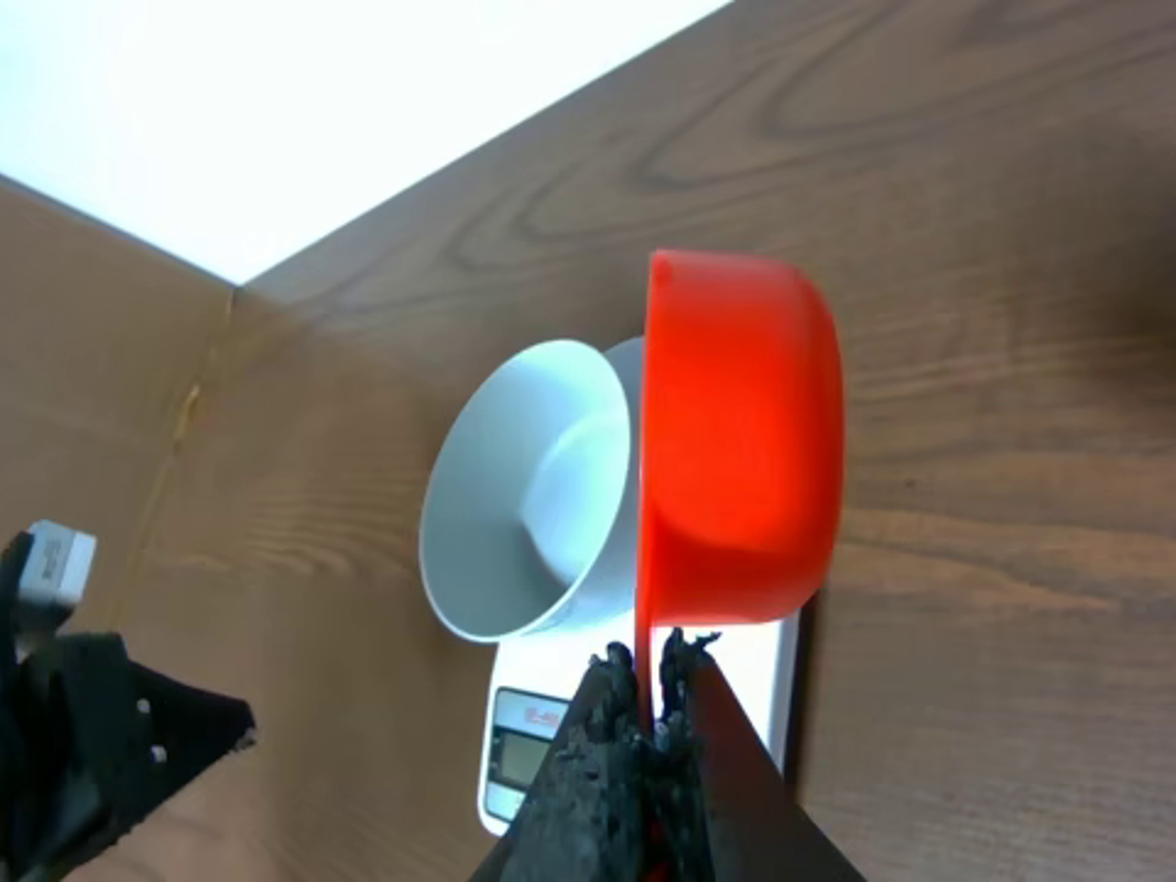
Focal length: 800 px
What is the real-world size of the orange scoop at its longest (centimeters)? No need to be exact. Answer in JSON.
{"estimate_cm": 5}
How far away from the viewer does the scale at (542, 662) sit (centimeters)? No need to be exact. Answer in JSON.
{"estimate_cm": 35}
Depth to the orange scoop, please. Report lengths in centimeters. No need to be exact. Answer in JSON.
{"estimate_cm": 9}
